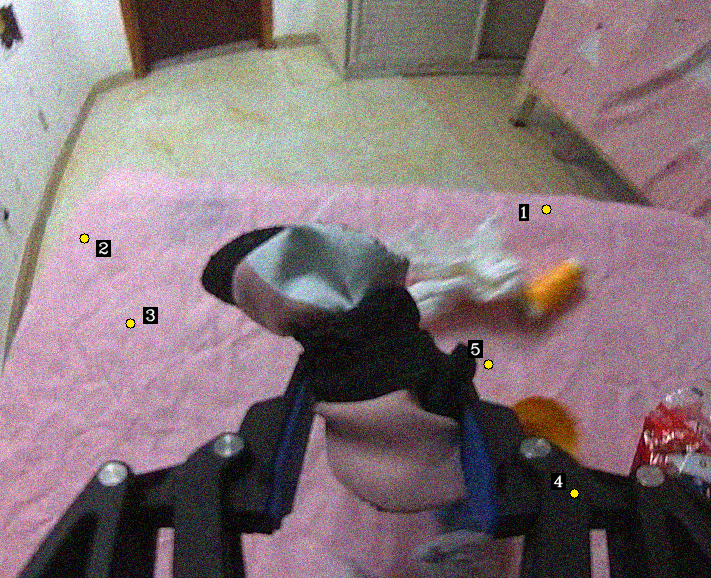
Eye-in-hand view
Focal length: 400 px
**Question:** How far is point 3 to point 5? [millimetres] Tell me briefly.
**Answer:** Around 201 millimetres, point to point.

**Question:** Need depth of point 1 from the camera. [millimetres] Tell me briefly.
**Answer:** Roughly 266 millimetres from the viewpoint.

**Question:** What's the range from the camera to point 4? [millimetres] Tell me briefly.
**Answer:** I'd estimate 60 millimetres.

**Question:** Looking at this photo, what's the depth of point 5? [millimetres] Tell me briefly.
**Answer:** Somewhere near 200 millimetres.

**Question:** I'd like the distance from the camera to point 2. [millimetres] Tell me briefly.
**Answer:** About 236 millimetres.

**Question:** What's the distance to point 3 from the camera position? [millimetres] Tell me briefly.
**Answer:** Roughly 202 millimetres from the viewpoint.

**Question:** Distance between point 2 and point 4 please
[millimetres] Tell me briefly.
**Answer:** Approximately 304 millimetres.

